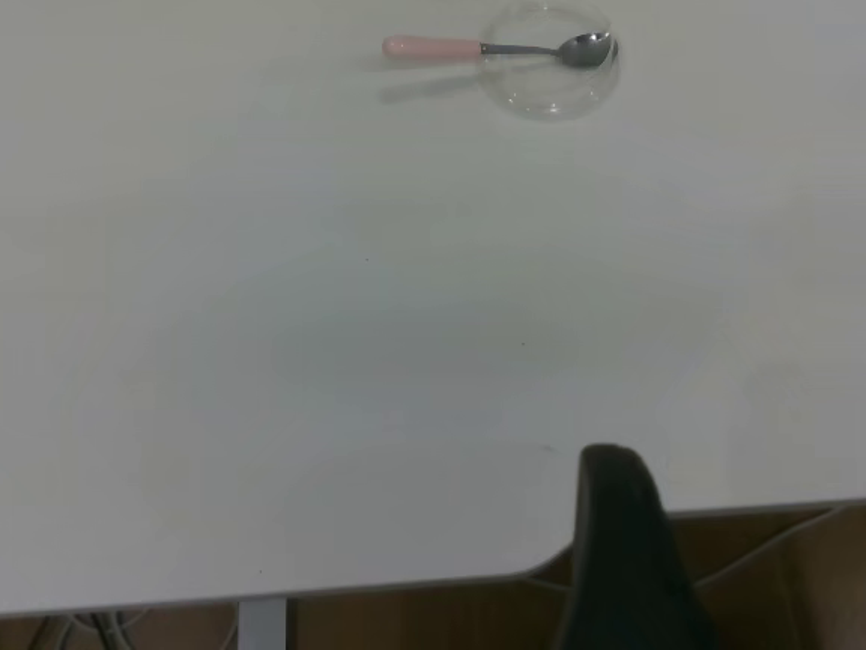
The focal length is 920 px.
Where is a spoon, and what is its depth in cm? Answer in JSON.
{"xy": [585, 51], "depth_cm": 56.7}
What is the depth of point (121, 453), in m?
0.475
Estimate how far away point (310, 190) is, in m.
0.538
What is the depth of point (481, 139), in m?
0.549
